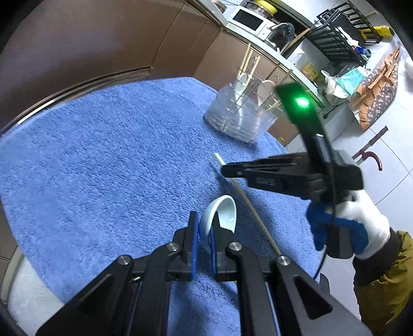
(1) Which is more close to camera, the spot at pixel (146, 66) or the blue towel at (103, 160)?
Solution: The blue towel at (103, 160)
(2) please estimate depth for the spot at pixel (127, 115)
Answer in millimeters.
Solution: 219 mm
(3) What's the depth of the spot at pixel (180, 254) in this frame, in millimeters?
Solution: 76 mm
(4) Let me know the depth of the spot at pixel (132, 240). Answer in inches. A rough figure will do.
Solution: 5 in
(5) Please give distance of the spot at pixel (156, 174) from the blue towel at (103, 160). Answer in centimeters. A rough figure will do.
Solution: 7 cm
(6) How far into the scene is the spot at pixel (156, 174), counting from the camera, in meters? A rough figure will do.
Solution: 0.19 m
